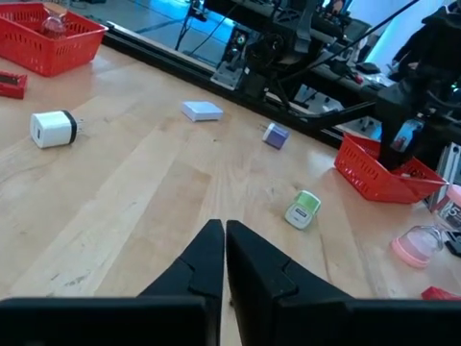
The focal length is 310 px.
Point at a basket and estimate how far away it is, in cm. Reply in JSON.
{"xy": [382, 186], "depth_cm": 45.6}
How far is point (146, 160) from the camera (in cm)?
34.8
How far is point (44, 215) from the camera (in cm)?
24.1
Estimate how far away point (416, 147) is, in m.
0.47
